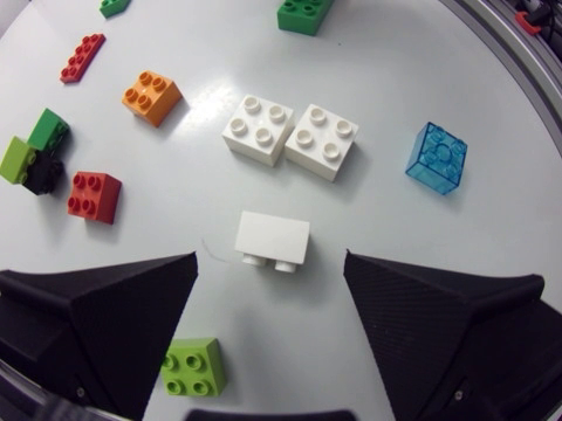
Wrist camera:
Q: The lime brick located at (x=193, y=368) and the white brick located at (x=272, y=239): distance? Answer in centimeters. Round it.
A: About 8 cm apart.
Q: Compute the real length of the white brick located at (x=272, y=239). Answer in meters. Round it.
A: About 0.03 m.
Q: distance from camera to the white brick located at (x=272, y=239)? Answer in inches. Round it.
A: Roughly 5 in from the viewpoint.
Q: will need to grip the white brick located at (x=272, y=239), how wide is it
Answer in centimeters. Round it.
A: Close to 2 cm.
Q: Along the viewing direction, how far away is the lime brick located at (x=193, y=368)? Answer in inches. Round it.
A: Approximately 4 in.
